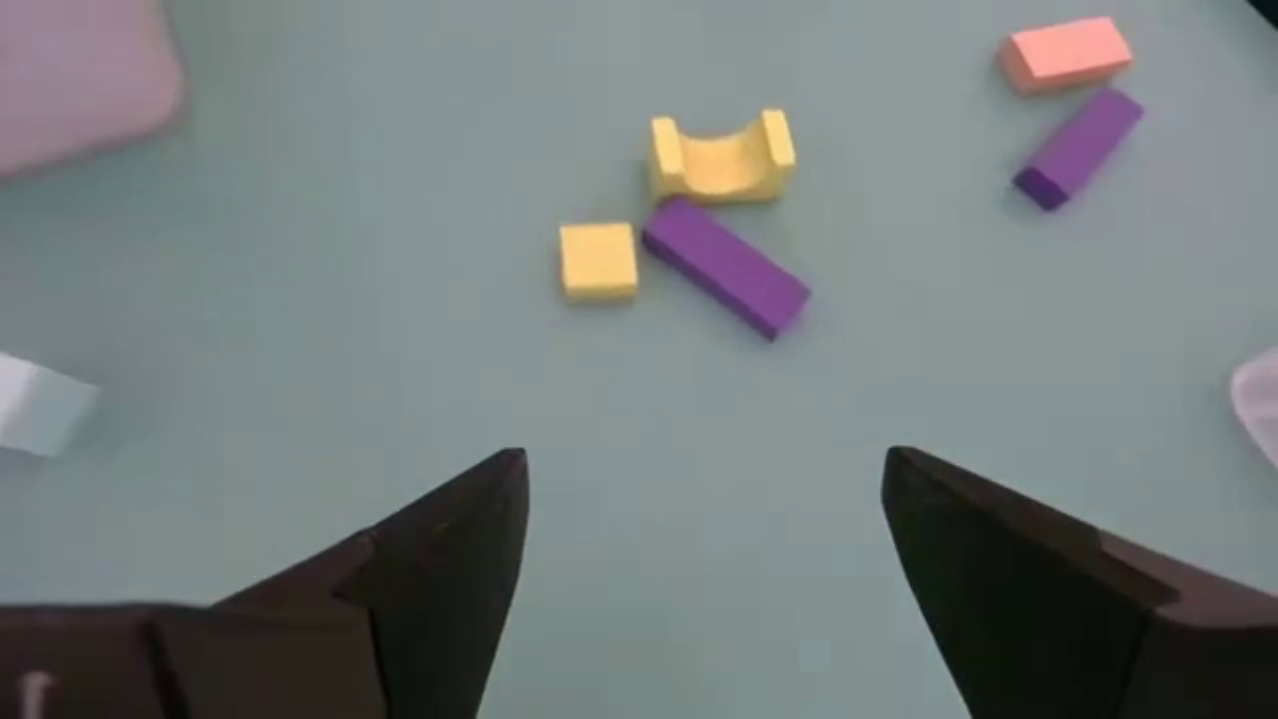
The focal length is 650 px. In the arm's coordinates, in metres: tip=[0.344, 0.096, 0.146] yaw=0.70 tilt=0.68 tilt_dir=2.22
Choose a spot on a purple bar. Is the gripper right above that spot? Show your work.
Purple bar: at (727, 264)
Going straight down, the gripper lands at: (653, 530)
Offset right in the picture: about 0.032 m
Offset up in the picture: about 0.109 m
Picture right, in the arm's axes = (cos(yaw), sin(yaw)) = (cos(0.70), sin(0.70)) = (0.765, 0.644)
Picture up, in the arm's axes = (-sin(yaw), cos(yaw)) = (-0.644, 0.765)
Move = offset right * picture right + offset up * picture up = 0.032 * (0.765, 0.644) + 0.109 * (-0.644, 0.765) = (-0.046, 0.104) m
New position = tip + move = (0.344, 0.096) + (-0.046, 0.104) = (0.298, 0.200) m
Distance to move = sqrt((-0.046)^2 + 0.104^2) = 0.114 m
Lined up (within 0.02 m)? 0.114 >= 0.02, so no
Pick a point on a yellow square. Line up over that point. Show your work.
Yellow square: at (598, 260)
Going straight down, the gripper lands at: (653, 530)
Offset right in the picture: about -0.023 m
Offset up in the picture: about 0.109 m
Picture right, in the arm's axes = (cos(yaw), sin(yaw)) = (cos(0.70), sin(0.70)) = (0.765, 0.644)
Picture up, in the arm's axes = (-sin(yaw), cos(yaw)) = (-0.644, 0.765)
Move = offset right * picture right + offset up * picture up = -0.023 * (0.765, 0.644) + 0.109 * (-0.644, 0.765) = (-0.088, 0.069) m
New position = tip + move = (0.344, 0.096) + (-0.088, 0.069) = (0.256, 0.165) m
Distance to move = sqrt((-0.088)^2 + 0.069^2) = 0.112 m
Already lined up (within 0.02 m)? 0.112 >= 0.02, so no
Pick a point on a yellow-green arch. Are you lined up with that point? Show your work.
Yellow-green arch: at (721, 162)
Going straight down, the gripper lands at: (653, 530)
Offset right in the picture: about 0.031 m
Offset up in the picture: about 0.161 m
Picture right, in the arm's axes = (cos(yaw), sin(yaw)) = (cos(0.70), sin(0.70)) = (0.765, 0.644)
Picture up, in the arm's axes = (-sin(yaw), cos(yaw)) = (-0.644, 0.765)
Move = offset right * picture right + offset up * picture up = 0.031 * (0.765, 0.644) + 0.161 * (-0.644, 0.765) = (-0.080, 0.143) m
New position = tip + move = (0.344, 0.096) + (-0.080, 0.143) = (0.264, 0.239) m
Distance to move = sqrt((-0.080)^2 + 0.143^2) = 0.164 m
Lined up (within 0.02 m)? 0.164 >= 0.02, so no
